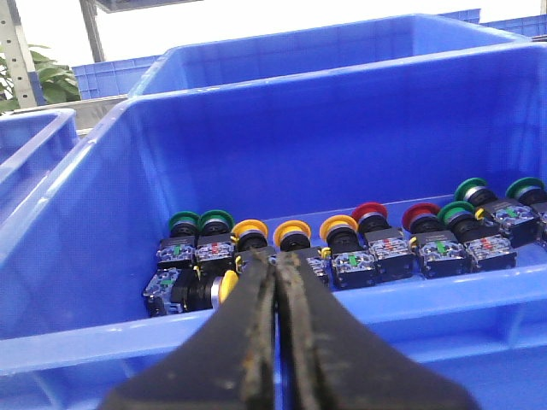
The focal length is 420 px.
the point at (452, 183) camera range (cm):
47.5
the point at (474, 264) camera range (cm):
35.6
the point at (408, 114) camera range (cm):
43.5
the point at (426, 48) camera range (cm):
66.6
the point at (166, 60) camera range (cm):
61.7
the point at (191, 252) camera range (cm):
39.8
